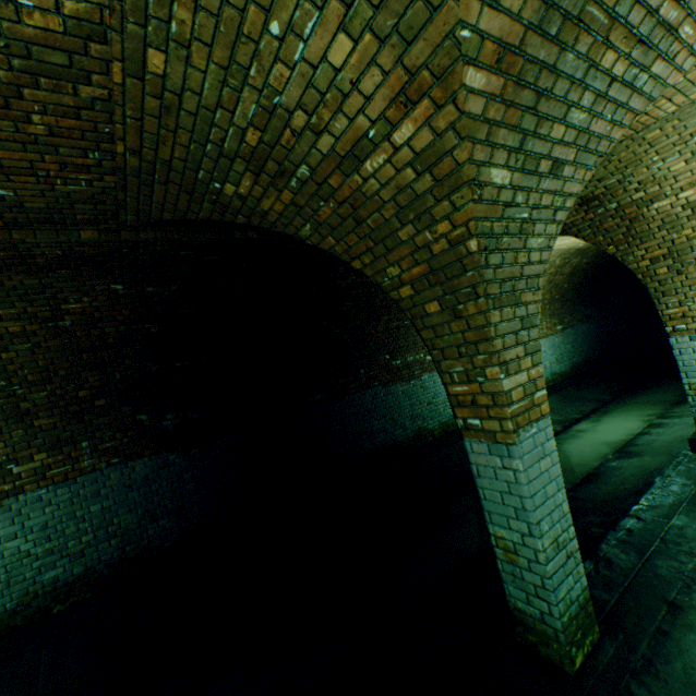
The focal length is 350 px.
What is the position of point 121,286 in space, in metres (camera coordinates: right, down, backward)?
(-2.90, -0.79, -4.48)

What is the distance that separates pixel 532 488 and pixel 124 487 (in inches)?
219

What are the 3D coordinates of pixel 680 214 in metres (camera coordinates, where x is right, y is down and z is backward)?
(4.54, -1.82, -4.76)

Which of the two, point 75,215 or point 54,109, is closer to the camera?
point 54,109

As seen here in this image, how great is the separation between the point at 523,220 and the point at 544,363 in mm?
11053

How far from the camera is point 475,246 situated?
6.84ft

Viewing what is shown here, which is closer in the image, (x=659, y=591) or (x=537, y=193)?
(x=537, y=193)

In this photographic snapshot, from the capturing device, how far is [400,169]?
2.03 m

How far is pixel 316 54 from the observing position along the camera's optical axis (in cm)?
166

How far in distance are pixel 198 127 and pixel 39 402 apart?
15.3ft

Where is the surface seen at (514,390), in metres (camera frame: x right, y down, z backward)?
(1.15, 0.29, -2.40)

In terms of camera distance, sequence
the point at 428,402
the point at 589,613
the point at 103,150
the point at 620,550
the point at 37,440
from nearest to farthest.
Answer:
1. the point at 103,150
2. the point at 589,613
3. the point at 620,550
4. the point at 37,440
5. the point at 428,402

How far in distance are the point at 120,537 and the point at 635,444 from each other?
9.35m

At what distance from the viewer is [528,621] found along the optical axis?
255 centimetres

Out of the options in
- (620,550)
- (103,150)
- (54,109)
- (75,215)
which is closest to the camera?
(54,109)

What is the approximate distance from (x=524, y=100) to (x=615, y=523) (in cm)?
475

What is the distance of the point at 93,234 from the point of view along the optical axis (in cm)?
326

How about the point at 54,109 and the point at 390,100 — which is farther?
the point at 54,109

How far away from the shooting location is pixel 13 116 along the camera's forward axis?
1.95 metres

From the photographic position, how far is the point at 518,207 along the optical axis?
2.19 m

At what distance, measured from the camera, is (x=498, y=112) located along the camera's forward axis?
69.0 inches

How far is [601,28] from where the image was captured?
69.7 inches

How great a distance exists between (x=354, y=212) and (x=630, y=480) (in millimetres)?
6199
